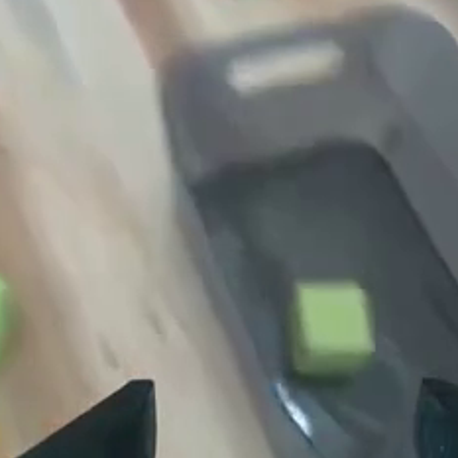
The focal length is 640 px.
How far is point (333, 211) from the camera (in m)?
0.337
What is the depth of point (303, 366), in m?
0.286
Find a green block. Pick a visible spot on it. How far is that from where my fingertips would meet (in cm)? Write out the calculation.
Where the fingertips would meet: at (288, 407), depth ≈ 10.9 cm
Green block: at (333, 343), depth ≈ 27.1 cm
Forward = object depth - fingertip depth = 27.1 - 10.9 = 16.2 cm
Right of the fingertips ≈ 3.5 cm
Down from the fingertips ≈ 0.0 cm
Total distance = √(forward² + right² + down²) = √(16.2² + 3.5² + 0.0²) = 16.6 cm
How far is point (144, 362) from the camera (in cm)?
29.2
